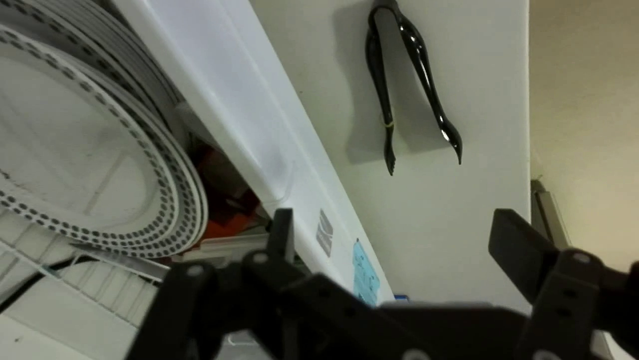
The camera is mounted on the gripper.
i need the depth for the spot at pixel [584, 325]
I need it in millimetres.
81 mm.
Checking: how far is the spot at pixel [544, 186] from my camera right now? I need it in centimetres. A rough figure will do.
147 cm.
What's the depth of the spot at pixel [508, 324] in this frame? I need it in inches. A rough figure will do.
4 in.
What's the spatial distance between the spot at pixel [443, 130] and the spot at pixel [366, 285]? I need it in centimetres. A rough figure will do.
18 cm.
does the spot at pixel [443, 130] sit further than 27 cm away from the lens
Yes.
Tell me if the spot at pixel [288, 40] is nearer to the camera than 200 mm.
No.
